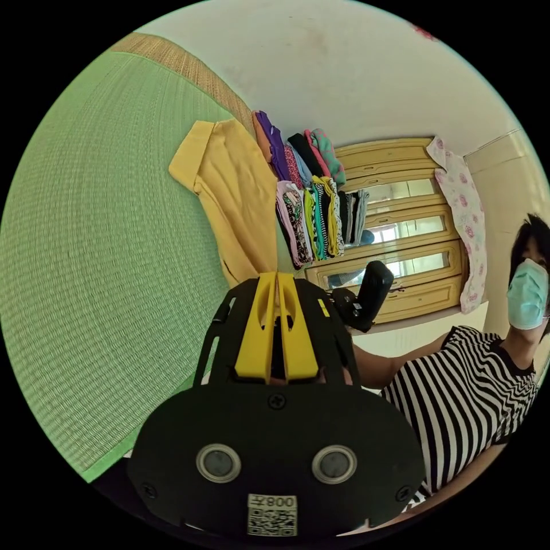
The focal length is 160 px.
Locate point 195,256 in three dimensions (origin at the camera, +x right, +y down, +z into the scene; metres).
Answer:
(-0.136, -0.040, 0.248)

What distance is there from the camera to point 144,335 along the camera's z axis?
0.15 meters

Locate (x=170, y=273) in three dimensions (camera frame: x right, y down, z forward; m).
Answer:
(-0.154, -0.010, 0.203)

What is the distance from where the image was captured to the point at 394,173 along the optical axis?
3.591 feet

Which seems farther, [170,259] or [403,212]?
[403,212]

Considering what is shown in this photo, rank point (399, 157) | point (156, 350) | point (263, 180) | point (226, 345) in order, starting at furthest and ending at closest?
point (399, 157)
point (263, 180)
point (156, 350)
point (226, 345)

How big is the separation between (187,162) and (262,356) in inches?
12.77

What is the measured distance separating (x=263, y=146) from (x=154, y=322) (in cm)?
82.0

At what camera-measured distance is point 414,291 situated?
1.39 m

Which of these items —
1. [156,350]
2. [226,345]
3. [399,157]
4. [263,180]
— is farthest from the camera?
[399,157]

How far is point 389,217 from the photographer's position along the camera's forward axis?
4.170 feet

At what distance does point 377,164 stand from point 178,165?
171.4 cm

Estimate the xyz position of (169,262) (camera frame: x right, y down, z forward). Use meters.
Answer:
(-0.156, -0.027, 0.203)

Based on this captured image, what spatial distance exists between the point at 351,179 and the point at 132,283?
5.541 feet

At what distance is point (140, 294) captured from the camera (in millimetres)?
159

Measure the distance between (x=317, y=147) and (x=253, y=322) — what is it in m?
1.29

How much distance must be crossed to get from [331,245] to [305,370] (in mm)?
682

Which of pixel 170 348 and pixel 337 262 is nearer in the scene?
pixel 170 348

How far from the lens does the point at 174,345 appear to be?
190 millimetres

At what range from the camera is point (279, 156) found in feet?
2.24

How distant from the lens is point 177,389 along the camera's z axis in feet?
0.57

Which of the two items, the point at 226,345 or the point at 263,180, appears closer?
the point at 226,345

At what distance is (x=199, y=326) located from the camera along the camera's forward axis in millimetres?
237
